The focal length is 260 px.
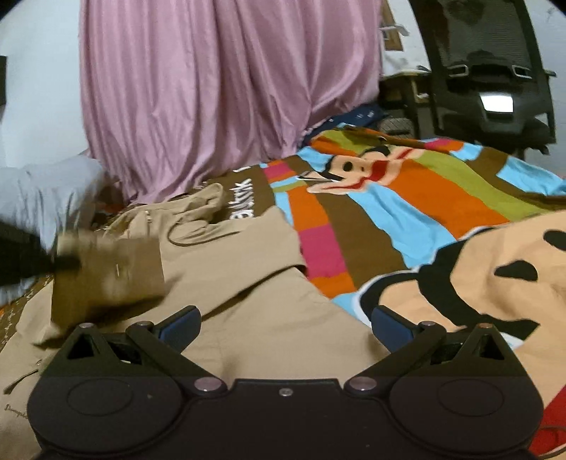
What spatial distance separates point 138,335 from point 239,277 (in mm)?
251

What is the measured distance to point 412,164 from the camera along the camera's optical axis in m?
0.468

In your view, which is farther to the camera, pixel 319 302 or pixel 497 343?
pixel 319 302

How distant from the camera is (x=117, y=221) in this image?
527 millimetres

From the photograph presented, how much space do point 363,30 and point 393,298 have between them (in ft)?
5.169

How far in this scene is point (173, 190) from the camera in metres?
0.919

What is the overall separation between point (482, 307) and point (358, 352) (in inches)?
4.51

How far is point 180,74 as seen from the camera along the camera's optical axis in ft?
2.953

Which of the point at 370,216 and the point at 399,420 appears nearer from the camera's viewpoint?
the point at 399,420

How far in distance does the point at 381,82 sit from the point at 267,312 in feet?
4.422

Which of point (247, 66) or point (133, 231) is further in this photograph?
point (247, 66)

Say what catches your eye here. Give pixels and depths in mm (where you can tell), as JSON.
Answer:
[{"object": "jacket", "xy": [248, 290], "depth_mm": 293}, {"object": "colourful striped cartoon bedsheet", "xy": [407, 212], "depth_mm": 382}, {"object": "pink curtain", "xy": [219, 88], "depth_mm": 1008}, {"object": "black office chair", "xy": [488, 78]}, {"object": "grey pillow", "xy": [39, 191]}]

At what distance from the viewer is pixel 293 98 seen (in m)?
1.185

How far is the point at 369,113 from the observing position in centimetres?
106.7

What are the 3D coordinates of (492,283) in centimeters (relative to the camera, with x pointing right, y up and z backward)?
(17.9, -3.4, -17.6)

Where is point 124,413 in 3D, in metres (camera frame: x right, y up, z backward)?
(-0.034, -0.036, -0.039)

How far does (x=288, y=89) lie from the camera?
45.88 inches

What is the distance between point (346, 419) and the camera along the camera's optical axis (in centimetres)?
4.4
